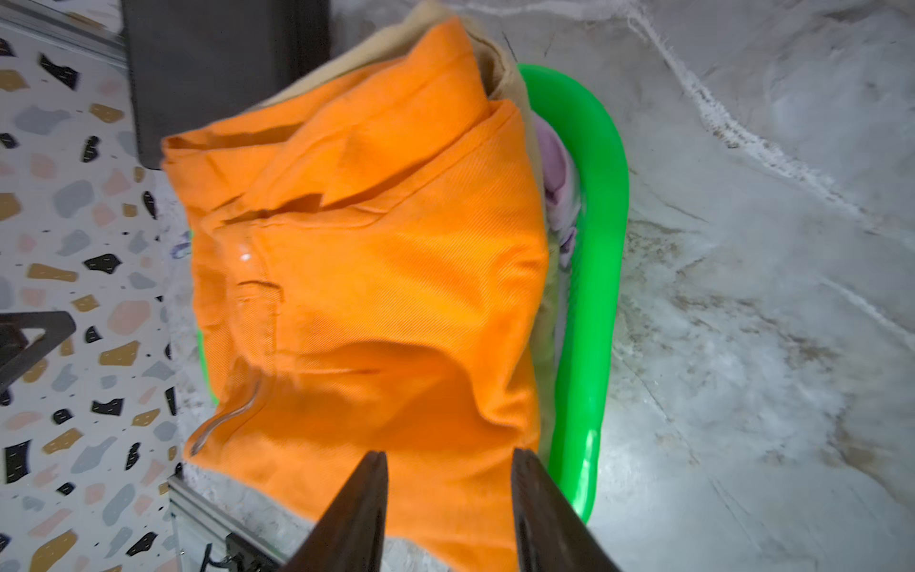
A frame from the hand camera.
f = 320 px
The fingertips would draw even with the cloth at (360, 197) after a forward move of 9.6 centimeters.
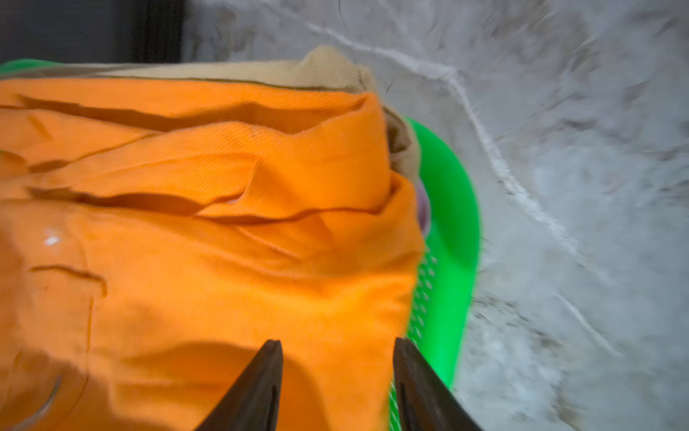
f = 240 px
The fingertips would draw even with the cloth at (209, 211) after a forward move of 5.2 centimeters.
